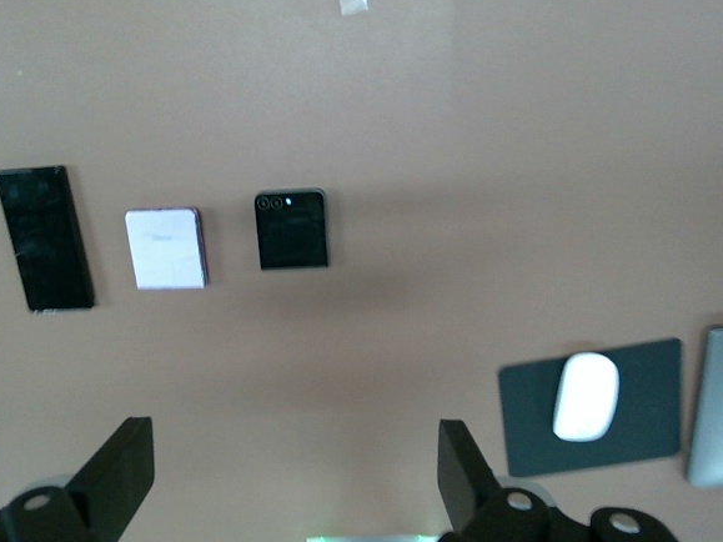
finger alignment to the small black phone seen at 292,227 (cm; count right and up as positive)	-3, +5
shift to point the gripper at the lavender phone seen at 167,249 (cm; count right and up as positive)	-16, +3
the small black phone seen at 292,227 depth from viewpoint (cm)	51
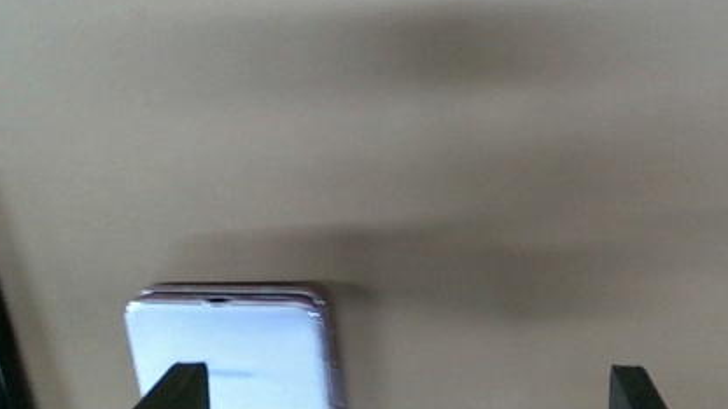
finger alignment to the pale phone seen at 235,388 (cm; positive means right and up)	-7, -5
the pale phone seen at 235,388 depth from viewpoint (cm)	26
